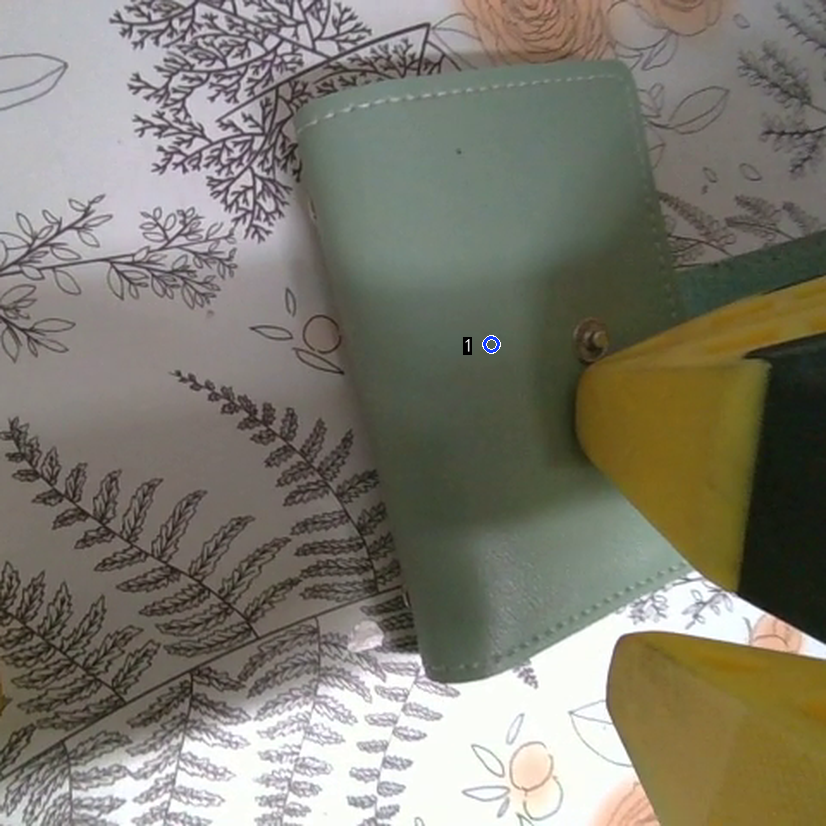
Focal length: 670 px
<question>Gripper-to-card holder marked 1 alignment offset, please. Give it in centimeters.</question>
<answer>In the wrist camera view, aligning the jaws with the card holder marked 1 takes a move of 2.9 cm right and 3.1 cm up.</answer>
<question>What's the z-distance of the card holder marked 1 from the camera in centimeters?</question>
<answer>Measured from the camera, the card holder marked 1 is 12.0 cm away.</answer>
